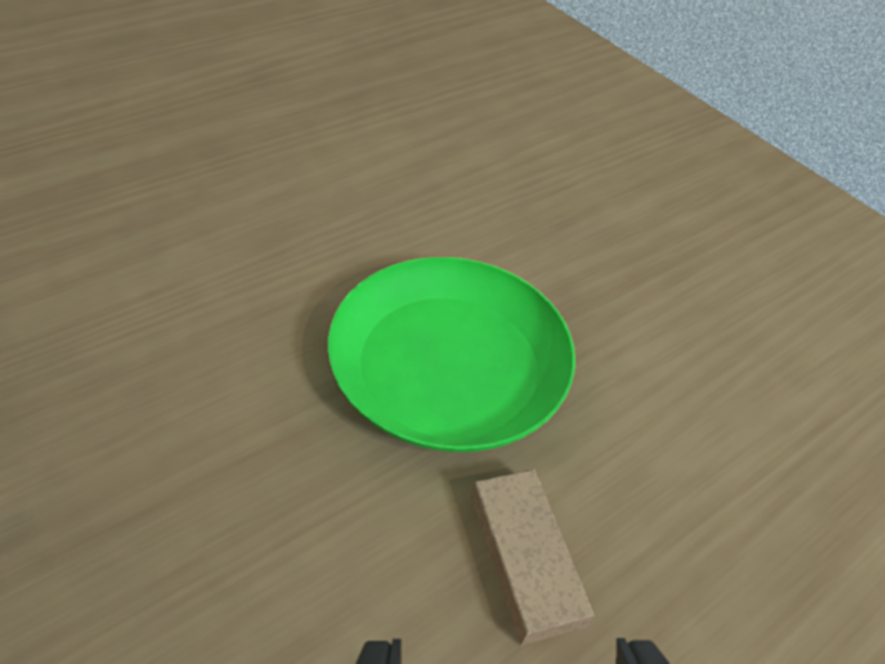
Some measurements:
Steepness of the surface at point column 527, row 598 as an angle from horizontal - 0°
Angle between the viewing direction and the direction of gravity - 41°
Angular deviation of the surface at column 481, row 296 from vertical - 58°
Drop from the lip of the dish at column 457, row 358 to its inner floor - 0.019 m
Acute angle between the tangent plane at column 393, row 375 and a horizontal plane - 0°
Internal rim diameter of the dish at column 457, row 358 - 0.137 m
